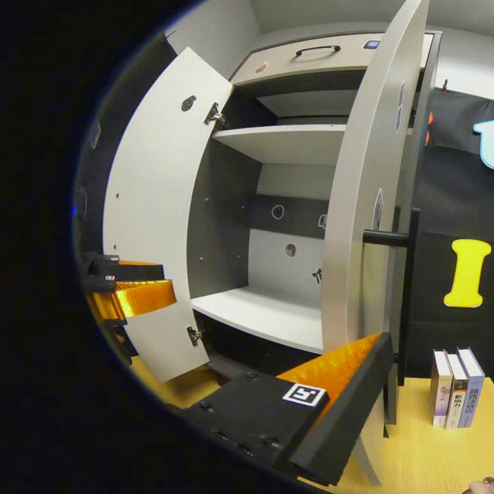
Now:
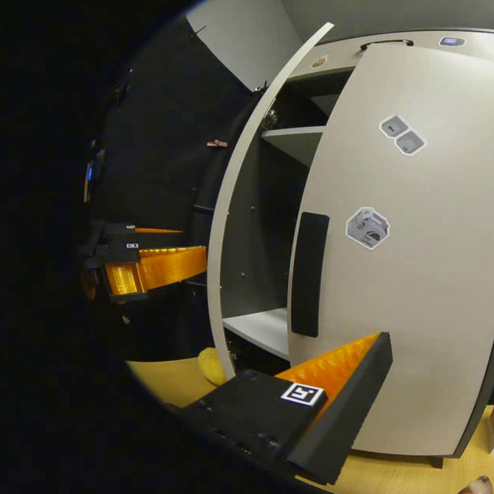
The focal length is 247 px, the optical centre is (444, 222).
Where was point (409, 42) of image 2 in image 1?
[337, 48]
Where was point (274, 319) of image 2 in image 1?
[231, 297]
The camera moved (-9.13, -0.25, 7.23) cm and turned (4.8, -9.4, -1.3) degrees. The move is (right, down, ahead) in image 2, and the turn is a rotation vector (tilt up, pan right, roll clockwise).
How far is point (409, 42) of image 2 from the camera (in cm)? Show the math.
Match in image 1: (337, 48)
Lens distortion: too large to triangulate
Depth ~ 36.1 cm
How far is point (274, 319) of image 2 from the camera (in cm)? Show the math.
Match in image 1: (231, 297)
Lens distortion: too large to triangulate
Depth ~ 41.0 cm
